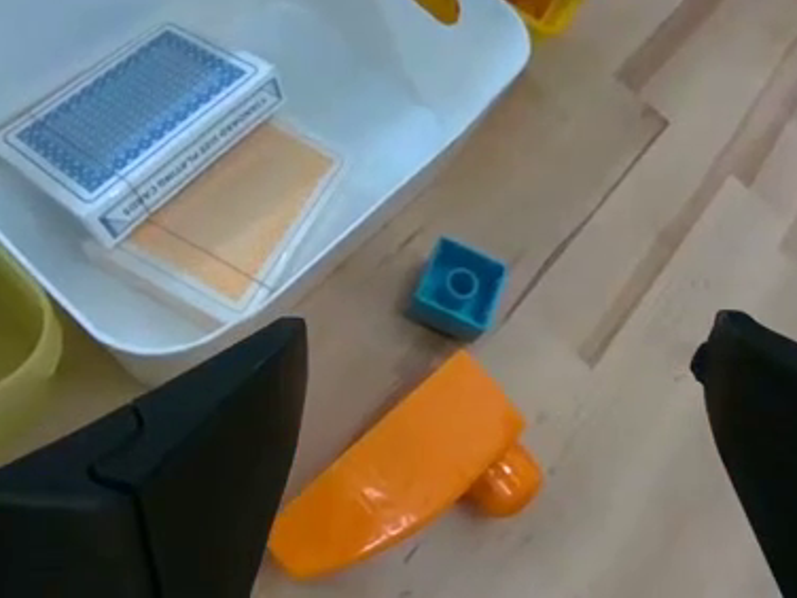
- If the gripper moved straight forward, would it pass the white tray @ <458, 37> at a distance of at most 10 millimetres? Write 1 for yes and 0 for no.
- 0
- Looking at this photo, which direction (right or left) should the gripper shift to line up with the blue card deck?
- left
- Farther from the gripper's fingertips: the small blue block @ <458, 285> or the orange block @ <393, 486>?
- the small blue block
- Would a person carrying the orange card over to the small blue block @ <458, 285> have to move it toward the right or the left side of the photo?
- right
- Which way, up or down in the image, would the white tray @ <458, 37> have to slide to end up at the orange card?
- down
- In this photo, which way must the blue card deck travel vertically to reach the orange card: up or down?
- down
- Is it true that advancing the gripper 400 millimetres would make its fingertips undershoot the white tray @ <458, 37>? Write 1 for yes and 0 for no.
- 0
